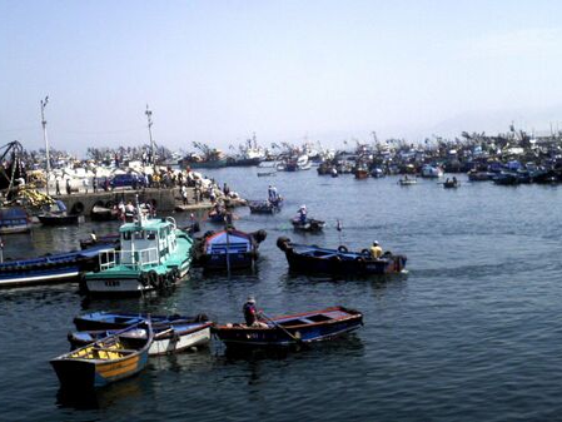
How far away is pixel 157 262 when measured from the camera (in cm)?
4233

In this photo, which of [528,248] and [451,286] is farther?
[528,248]

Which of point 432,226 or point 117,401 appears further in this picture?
point 432,226

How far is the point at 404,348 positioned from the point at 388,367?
249 cm

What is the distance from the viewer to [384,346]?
2995 centimetres

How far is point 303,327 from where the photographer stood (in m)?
29.5

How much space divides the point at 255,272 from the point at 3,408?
2591cm

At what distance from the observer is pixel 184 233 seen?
55616mm

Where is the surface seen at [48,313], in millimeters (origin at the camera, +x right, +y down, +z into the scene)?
(-12945, 5710, 38151)

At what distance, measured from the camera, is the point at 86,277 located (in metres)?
39.5

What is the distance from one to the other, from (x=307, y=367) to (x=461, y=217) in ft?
174

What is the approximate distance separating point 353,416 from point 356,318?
26.0 feet

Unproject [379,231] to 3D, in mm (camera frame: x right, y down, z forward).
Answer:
(9817, 1994, 69116)

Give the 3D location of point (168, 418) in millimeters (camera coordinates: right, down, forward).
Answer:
(-3774, 6960, 23090)

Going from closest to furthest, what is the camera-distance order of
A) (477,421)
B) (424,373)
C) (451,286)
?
1. (477,421)
2. (424,373)
3. (451,286)

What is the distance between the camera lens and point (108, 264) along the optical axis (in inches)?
1630

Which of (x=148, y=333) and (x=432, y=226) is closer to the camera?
(x=148, y=333)

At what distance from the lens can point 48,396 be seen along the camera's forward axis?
25160mm

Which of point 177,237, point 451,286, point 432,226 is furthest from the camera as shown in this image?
point 432,226

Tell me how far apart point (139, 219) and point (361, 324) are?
16.8m

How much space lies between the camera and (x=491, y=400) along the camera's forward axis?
2361 cm

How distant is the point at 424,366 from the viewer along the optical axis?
2707 cm

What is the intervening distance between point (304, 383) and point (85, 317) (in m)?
11.2
